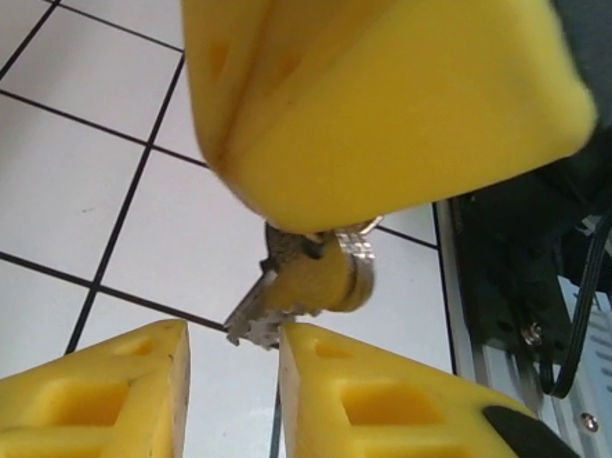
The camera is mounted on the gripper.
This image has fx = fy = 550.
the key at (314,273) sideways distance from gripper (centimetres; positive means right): 1.1
